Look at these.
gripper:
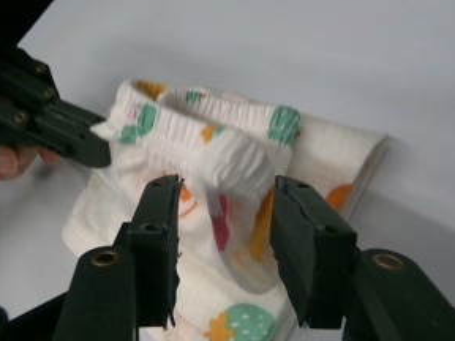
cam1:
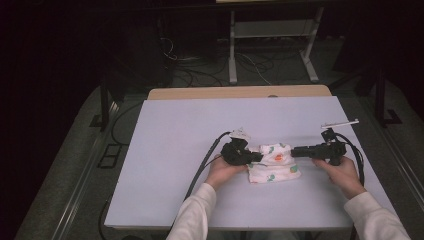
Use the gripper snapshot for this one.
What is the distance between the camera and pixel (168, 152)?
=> 5.3 inches
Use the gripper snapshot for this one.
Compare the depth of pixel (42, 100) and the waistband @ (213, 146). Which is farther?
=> pixel (42, 100)
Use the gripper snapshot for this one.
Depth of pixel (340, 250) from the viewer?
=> 2.9 inches
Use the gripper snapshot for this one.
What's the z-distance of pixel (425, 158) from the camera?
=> 5.7 inches
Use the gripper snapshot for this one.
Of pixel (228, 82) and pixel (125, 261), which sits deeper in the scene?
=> pixel (228, 82)
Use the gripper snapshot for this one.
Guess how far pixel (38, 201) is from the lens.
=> 10.6 inches
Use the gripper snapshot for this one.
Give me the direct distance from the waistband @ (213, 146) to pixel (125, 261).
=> 2.2 inches
